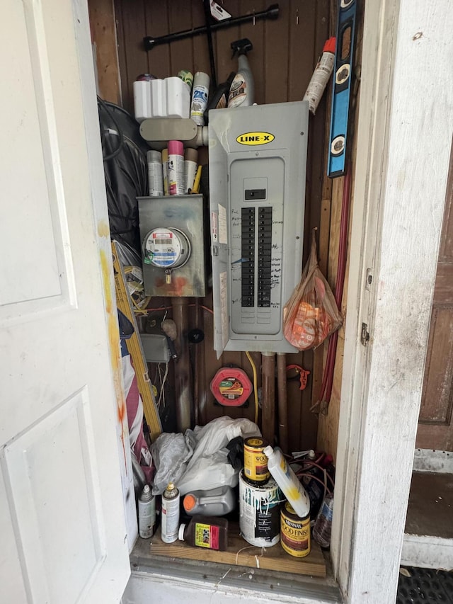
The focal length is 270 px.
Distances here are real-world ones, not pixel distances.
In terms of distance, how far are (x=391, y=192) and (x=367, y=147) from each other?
17cm

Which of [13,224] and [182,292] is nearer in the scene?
[13,224]

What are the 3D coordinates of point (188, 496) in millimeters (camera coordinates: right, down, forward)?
(-155, 792, 1092)

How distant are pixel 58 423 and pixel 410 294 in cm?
91

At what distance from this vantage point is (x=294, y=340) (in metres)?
1.18

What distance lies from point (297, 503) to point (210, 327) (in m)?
0.87

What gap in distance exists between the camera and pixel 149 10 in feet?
4.17

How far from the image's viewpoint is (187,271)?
4.11 ft

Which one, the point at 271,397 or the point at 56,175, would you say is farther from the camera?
the point at 271,397

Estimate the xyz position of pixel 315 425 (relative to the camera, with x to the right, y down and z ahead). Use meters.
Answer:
(0.49, 0.69, 1.49)

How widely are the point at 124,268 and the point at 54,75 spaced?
0.75 m

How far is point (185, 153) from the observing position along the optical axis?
1.27m

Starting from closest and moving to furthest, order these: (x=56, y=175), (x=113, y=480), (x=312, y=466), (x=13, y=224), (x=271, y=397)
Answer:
(x=13, y=224)
(x=56, y=175)
(x=113, y=480)
(x=312, y=466)
(x=271, y=397)

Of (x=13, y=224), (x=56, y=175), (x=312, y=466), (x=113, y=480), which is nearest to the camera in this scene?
(x=13, y=224)

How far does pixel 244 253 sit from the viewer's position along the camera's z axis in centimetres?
124

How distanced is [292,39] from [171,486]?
2006 millimetres

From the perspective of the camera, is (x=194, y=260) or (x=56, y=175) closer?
(x=56, y=175)

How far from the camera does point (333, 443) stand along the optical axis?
1.16m

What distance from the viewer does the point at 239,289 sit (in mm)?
1285

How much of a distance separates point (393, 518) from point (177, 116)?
167 centimetres

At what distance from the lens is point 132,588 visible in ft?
3.28

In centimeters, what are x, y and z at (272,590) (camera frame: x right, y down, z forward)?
(16, 99, 91)

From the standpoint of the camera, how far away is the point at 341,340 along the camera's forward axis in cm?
112
